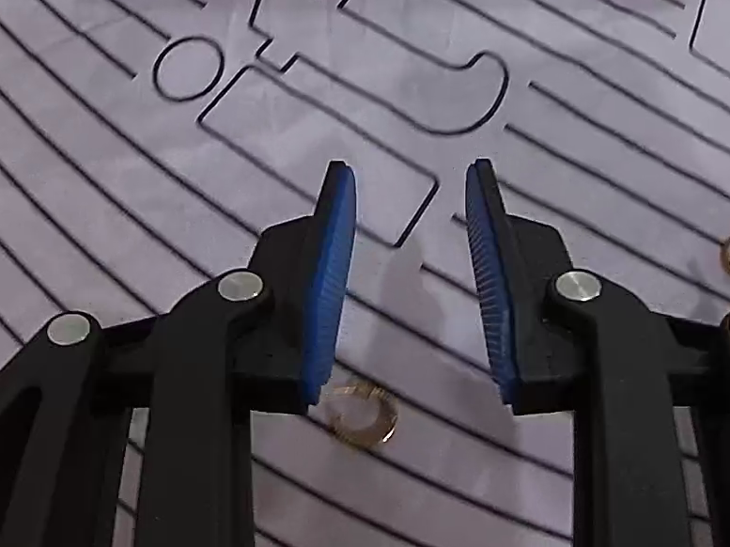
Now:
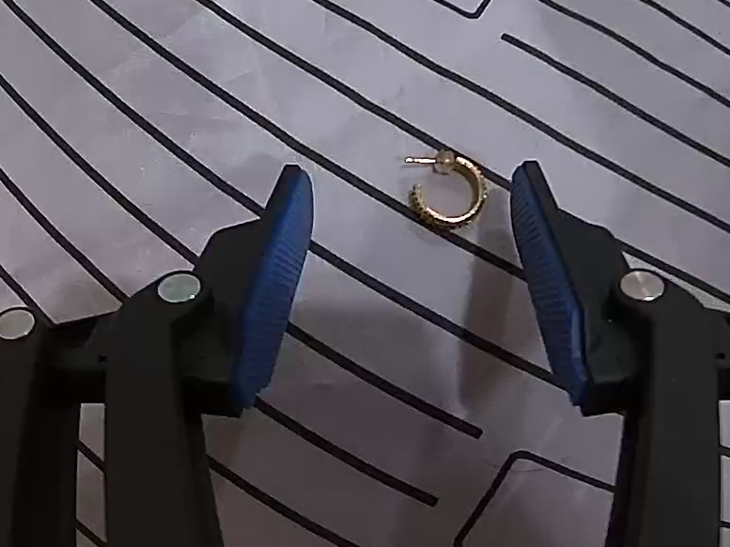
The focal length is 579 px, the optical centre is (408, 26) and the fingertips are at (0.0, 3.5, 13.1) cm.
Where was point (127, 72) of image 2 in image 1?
[75, 287]
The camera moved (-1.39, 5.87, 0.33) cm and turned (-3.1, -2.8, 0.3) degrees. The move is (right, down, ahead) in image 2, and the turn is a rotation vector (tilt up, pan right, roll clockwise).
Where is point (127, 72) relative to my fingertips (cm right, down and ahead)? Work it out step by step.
In image 1: (75, 287)
Lens distortion: too large to triangulate
Estimated depth ~ 14.3 cm
Right of the camera ~ -7.6 cm
Down from the camera ~ 1.3 cm
Offset = (right, down, depth) - fingertips = (-7.6, 1.3, 14.3) - (0.0, 3.5, 13.1) = (-7.6, -2.2, 1.2) cm
Is that point where the fingertips would close? no
